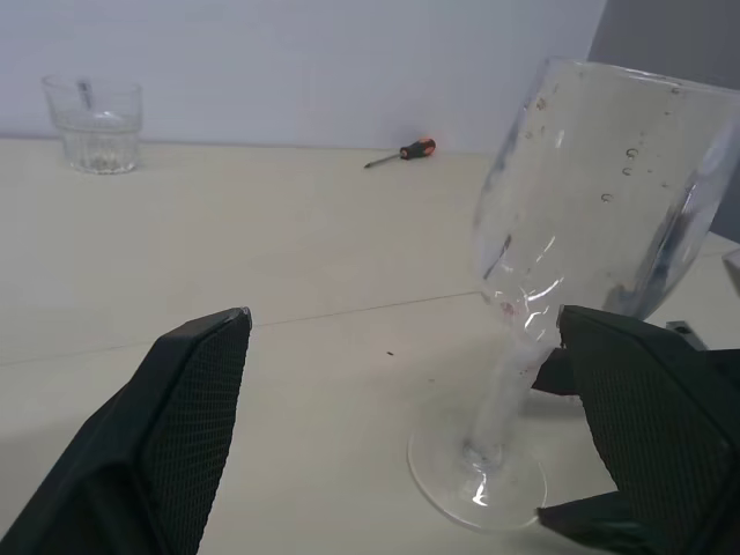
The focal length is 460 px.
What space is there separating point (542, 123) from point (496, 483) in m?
0.166

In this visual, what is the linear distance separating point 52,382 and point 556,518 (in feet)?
0.804

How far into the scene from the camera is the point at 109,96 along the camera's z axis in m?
0.450

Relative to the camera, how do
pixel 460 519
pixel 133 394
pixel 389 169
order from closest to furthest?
pixel 133 394
pixel 460 519
pixel 389 169

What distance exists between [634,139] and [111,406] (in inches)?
5.63

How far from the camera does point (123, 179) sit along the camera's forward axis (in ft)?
1.428

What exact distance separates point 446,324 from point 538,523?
5.83 inches

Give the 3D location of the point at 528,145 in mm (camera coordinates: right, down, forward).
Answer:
(52, -44, 148)

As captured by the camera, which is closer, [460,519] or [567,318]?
[567,318]

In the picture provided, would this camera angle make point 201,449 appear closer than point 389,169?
Yes

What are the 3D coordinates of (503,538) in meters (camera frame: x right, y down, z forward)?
(0.058, 0.112, 0.196)

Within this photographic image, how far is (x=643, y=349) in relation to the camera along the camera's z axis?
74 millimetres

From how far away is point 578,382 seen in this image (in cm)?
9.4

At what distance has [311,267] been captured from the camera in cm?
36.3

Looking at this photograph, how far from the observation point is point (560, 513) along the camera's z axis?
0.639ft

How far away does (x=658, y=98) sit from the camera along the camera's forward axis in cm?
12.5

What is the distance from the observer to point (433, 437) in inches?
9.27

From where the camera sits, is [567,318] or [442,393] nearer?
[567,318]

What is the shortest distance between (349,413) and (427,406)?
0.045 meters

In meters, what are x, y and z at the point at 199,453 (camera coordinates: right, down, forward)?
(-0.027, 0.028, 0.072)

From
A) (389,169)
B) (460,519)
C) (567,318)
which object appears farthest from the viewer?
(389,169)

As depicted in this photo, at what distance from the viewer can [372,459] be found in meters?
0.219
